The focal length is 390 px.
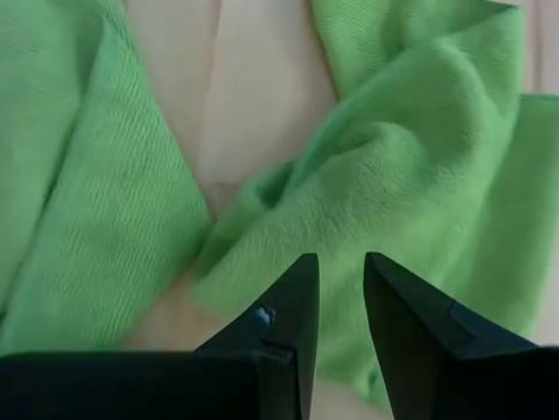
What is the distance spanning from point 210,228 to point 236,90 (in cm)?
7.4

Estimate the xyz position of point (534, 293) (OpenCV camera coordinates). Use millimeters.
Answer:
(121, 40, 172)

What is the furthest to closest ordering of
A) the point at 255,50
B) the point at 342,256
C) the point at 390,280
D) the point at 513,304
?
1. the point at 255,50
2. the point at 513,304
3. the point at 342,256
4. the point at 390,280

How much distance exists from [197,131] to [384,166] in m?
0.10

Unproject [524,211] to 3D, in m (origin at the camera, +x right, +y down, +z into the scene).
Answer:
(0.118, 0.001, 0.176)

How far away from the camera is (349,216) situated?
0.15 metres

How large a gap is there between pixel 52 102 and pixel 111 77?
2.5 cm

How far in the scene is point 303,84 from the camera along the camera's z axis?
0.675ft

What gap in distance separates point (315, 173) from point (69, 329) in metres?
0.12

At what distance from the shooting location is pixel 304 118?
204 mm

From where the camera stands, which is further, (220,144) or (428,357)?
(220,144)

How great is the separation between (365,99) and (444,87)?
3.7 centimetres

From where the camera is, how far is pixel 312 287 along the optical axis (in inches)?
3.26

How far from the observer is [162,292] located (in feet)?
0.61

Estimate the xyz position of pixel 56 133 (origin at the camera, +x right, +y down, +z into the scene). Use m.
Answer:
(-0.089, -0.031, 0.163)

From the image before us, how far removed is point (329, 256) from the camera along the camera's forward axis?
14.8 cm

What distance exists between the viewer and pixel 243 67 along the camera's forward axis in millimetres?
205

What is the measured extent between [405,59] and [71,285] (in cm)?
18.0

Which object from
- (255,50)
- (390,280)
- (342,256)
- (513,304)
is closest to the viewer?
(390,280)

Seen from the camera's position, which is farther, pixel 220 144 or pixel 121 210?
pixel 220 144

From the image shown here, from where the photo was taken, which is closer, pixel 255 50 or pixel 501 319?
pixel 501 319

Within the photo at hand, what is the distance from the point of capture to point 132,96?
16.8 centimetres

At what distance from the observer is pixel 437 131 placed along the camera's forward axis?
0.17m
